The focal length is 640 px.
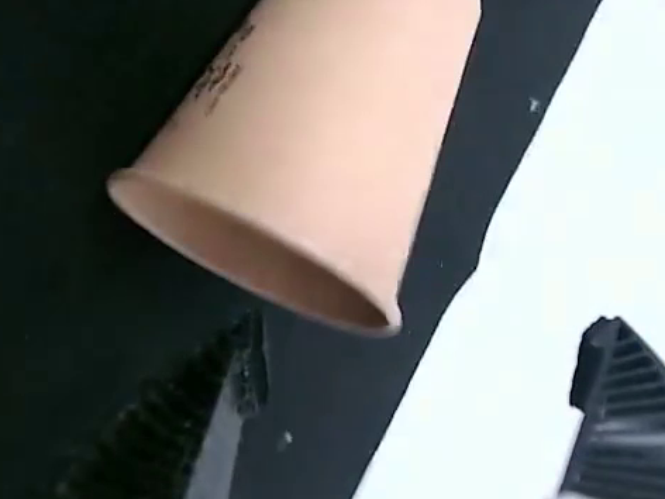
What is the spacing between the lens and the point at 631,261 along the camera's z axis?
361 millimetres

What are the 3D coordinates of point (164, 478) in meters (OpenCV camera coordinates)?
(-0.023, 0.032, 0.089)

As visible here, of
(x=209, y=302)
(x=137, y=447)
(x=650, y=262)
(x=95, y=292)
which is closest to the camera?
(x=137, y=447)

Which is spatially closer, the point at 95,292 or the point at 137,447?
the point at 137,447

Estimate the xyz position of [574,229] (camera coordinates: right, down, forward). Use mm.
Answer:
(132, -11, 357)

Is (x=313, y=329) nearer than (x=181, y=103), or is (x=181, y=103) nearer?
(x=181, y=103)

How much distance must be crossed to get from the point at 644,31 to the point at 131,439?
376 millimetres

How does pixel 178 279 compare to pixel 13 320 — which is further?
pixel 178 279

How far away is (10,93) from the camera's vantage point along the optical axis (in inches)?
4.83

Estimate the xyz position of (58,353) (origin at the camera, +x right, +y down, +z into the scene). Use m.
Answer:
(-0.069, 0.026, 0.161)

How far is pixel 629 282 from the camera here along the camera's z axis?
1.185ft

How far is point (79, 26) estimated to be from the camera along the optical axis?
12.9 centimetres

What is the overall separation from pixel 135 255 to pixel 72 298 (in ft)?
0.065

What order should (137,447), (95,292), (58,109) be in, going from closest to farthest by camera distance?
1. (137,447)
2. (58,109)
3. (95,292)

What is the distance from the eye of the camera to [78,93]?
0.443 ft

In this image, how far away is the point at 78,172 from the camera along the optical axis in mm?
143

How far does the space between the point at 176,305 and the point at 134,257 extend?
0.027m

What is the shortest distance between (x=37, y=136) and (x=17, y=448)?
0.272ft

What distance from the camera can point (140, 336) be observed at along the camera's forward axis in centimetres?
18.2

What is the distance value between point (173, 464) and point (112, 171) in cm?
8.3

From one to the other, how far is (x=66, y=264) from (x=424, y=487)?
0.244 metres

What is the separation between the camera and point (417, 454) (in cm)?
33.4

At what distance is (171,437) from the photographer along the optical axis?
96mm
